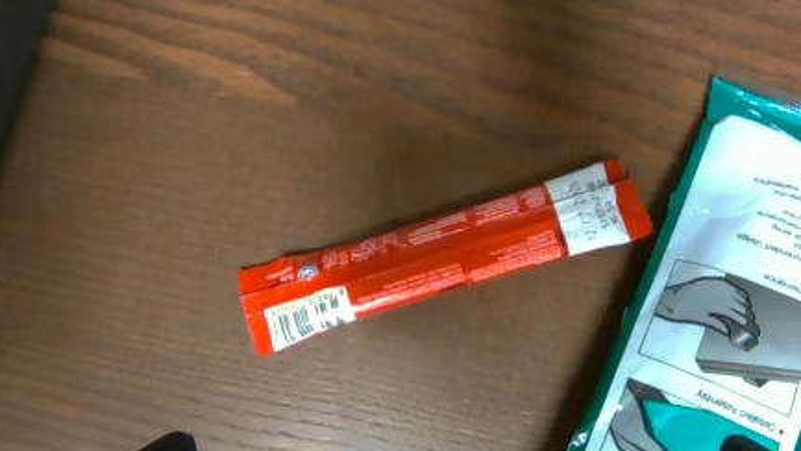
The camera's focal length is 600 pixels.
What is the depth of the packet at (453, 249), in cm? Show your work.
True size: about 15.7 cm
Opposite edges: (244, 315), (636, 192)
Size in the image = sqrt((636 - 244)^2 + (315 - 192)^2) = 411 px
Depth = focal length * true size / size in the image = 600 * 15.7 / 411 = 22.9 cm
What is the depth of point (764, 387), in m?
0.198
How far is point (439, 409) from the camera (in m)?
0.231
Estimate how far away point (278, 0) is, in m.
0.244
